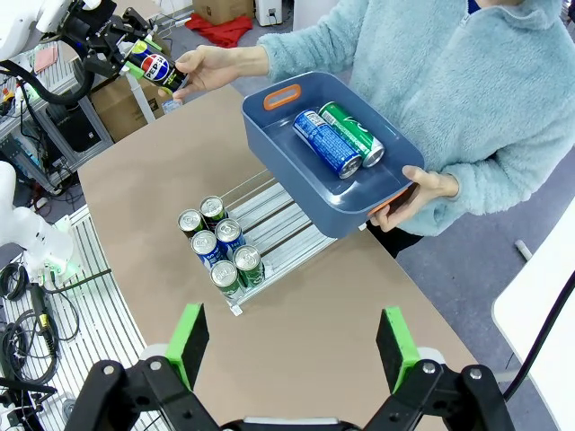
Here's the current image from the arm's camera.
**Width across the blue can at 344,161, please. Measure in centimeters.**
Looks like 4.8 centimeters.

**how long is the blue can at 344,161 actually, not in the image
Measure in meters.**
0.142 meters end to end.

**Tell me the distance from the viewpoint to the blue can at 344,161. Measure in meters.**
Maybe 0.508 meters.

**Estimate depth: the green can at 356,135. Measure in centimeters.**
Roughly 52.7 centimeters from the viewpoint.

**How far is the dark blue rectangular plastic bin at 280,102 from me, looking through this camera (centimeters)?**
That's 57.4 centimeters.

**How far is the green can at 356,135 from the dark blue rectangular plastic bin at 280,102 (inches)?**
Just about 6.1 inches.

